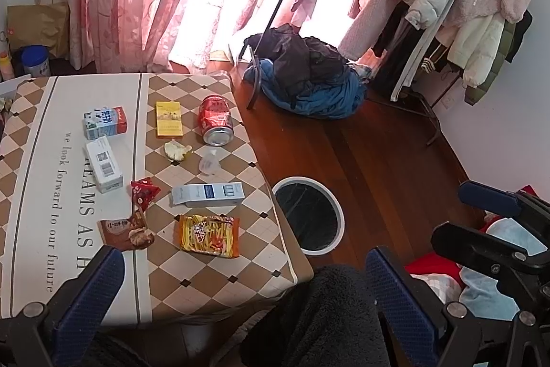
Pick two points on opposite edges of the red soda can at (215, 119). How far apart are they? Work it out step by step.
Actual size ≈ 7.1 cm
Endpoints: (198, 123), (231, 117)
Size in pixels = √((231 − 198)² + (123 − 117)²) = 34 px
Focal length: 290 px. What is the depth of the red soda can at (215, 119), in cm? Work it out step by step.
Distance from the camera = focal length × actual size ÷ size in pixels = 290 × 7.1 ÷ 34 = 60.6 cm
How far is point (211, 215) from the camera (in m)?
0.519
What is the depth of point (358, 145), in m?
1.477
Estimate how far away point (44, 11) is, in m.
0.900
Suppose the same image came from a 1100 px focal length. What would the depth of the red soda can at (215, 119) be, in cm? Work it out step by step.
Distance from the camera = focal length × actual size ÷ size in pixels = 1100 × 7.1 ÷ 34 = 229.7 cm
